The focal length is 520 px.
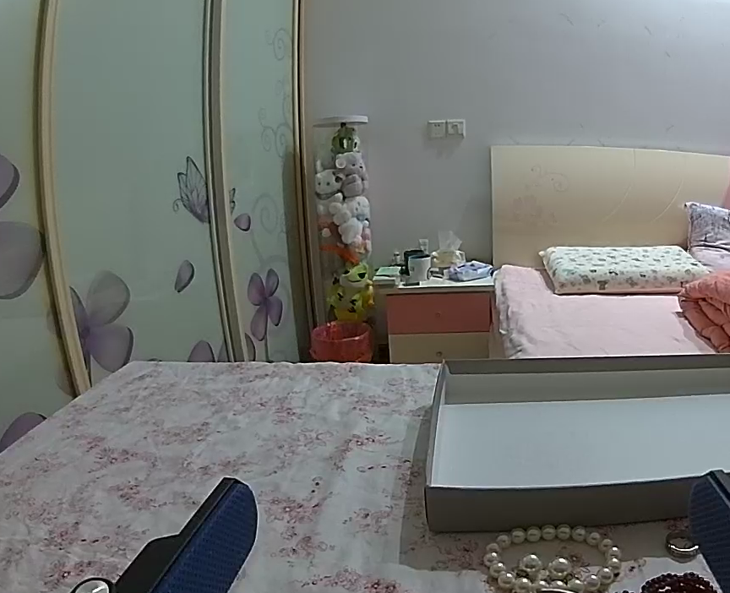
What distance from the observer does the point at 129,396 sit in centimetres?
53.7

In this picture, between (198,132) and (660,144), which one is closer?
(198,132)

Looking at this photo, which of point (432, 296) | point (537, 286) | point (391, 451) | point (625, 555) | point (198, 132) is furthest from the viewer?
point (432, 296)

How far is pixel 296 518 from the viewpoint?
0.318 m

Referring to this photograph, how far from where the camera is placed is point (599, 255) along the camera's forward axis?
200.3cm

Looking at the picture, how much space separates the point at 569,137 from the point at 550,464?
2161 mm

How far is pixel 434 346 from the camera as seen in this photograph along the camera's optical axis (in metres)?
2.150

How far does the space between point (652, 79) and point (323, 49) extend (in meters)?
1.557

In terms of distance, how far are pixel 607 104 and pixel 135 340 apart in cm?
212.5

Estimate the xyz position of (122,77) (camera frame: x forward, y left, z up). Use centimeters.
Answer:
(110.8, 62.2, 53.4)

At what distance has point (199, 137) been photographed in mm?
1528

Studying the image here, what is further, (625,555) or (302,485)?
(302,485)

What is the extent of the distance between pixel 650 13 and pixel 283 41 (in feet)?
5.591

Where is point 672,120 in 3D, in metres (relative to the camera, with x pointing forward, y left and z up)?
(2.045, -1.396, 0.867)

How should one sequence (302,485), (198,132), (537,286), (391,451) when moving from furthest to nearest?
(537,286)
(198,132)
(391,451)
(302,485)

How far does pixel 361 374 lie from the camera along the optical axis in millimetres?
547

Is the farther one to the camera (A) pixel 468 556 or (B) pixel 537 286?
(B) pixel 537 286

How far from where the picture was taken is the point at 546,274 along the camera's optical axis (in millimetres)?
2113

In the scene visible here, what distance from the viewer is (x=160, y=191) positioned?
1336mm

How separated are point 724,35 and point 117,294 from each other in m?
2.734

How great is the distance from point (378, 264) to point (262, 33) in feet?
3.882

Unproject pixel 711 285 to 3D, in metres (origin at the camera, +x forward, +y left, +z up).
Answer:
(1.295, -1.014, 0.048)

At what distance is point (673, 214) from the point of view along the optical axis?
2.069m
